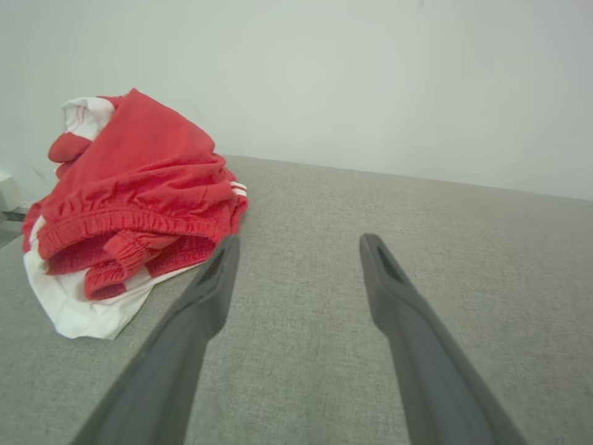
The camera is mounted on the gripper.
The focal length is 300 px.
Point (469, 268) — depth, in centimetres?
26.9 cm

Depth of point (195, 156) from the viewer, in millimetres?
293 mm

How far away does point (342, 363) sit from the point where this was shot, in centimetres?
19.3 cm

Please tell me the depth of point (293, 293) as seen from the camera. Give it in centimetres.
23.6 cm

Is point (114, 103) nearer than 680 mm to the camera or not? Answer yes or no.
yes

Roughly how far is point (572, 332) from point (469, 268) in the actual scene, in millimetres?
86 mm

